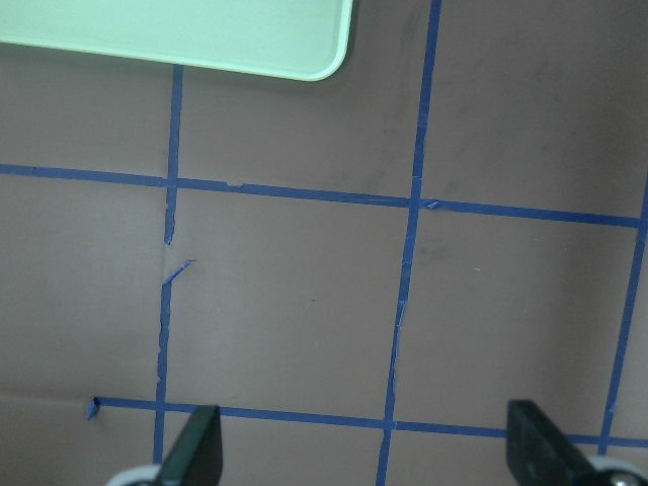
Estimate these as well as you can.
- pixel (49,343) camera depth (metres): 0.49
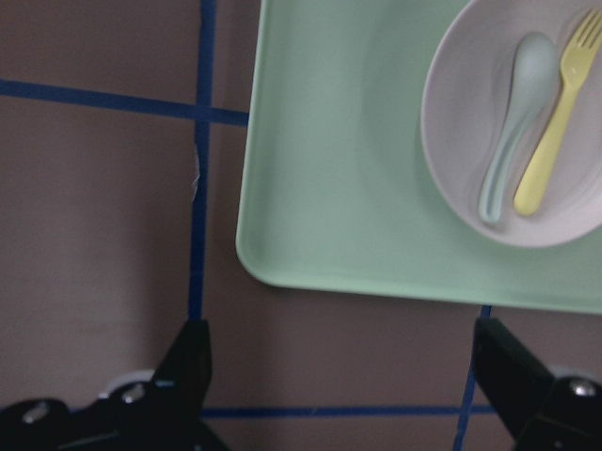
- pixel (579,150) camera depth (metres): 0.34
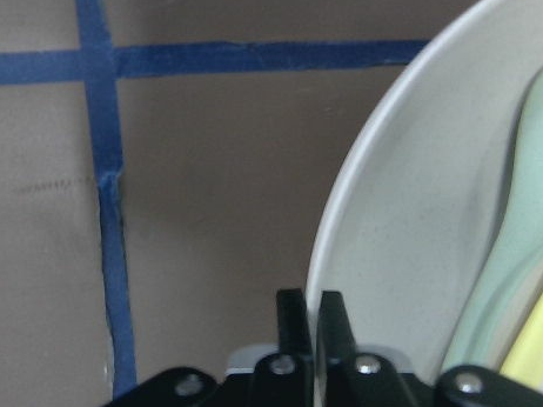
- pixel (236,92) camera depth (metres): 0.19
